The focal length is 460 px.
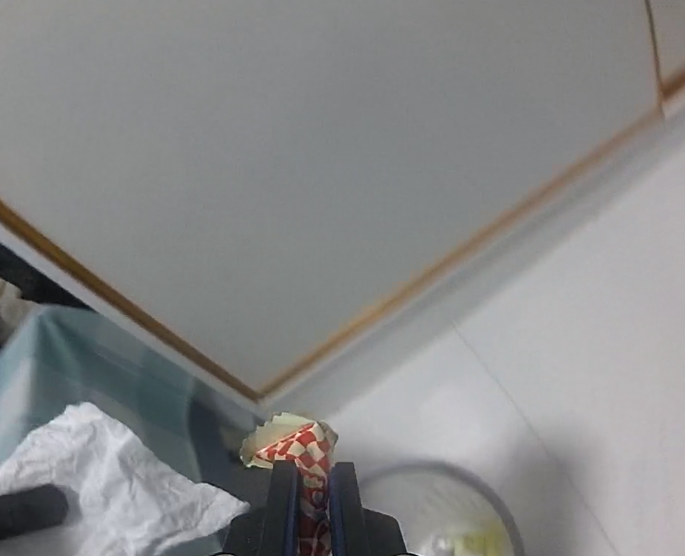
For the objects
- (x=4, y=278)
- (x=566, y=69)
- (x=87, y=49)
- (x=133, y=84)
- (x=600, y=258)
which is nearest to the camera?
(x=87, y=49)

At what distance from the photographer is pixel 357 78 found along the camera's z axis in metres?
0.396

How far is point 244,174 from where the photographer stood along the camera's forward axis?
16.12 inches

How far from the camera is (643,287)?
1.816ft

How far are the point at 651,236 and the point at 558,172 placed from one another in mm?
196

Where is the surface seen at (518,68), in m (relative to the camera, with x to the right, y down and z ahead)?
(0.196, -0.241, 0.449)

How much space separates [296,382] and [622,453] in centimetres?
43.3

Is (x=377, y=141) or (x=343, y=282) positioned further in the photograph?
(x=343, y=282)

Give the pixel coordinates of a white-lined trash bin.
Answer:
[452, 532]

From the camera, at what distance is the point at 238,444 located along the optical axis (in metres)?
0.625

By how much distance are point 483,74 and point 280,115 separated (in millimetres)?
221

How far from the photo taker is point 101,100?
315 mm

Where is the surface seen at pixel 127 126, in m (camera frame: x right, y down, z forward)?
(-0.175, -0.133, 0.338)

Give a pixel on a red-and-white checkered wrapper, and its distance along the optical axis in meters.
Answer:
(307,447), 0.108 meters

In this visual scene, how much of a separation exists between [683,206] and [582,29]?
1.134ft

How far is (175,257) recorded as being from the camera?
0.428 meters

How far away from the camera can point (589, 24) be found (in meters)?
0.440

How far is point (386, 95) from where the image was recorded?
1.368ft

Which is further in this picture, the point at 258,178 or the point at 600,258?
the point at 600,258
